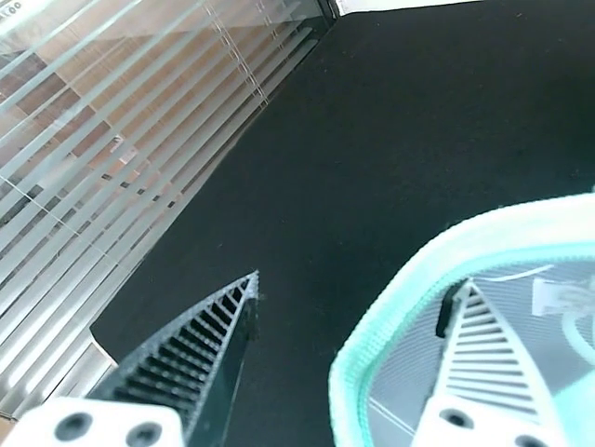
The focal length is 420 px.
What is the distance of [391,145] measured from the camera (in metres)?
0.392

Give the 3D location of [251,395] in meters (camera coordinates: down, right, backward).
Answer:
(0.140, -0.038, -0.354)

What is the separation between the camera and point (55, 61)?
0.542 meters

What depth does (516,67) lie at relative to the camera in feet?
1.186

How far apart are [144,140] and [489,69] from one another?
1.561ft

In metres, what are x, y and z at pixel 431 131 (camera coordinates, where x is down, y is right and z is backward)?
(-0.086, 0.120, -0.376)

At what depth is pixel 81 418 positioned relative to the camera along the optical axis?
0.075 meters

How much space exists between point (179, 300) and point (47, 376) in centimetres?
24.9

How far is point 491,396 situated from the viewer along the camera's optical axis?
8.5 cm

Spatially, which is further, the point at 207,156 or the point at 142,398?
the point at 207,156

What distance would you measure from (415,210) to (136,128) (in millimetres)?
454

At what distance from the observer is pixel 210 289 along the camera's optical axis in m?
0.430

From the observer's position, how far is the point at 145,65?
2.045 feet

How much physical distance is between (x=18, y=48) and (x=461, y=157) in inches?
20.90

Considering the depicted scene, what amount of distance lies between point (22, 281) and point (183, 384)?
56.1cm

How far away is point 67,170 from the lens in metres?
0.565

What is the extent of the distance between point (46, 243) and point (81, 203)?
69mm

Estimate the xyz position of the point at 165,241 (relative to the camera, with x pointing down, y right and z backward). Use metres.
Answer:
(0.017, -0.159, -0.508)

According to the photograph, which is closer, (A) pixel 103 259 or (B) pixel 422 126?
(B) pixel 422 126

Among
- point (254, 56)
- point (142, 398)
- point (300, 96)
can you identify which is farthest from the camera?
point (254, 56)

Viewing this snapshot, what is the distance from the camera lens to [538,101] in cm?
33.5

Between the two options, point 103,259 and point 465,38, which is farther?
point 103,259

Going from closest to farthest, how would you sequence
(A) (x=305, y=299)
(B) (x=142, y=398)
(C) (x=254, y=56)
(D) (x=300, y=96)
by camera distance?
(B) (x=142, y=398)
(A) (x=305, y=299)
(D) (x=300, y=96)
(C) (x=254, y=56)
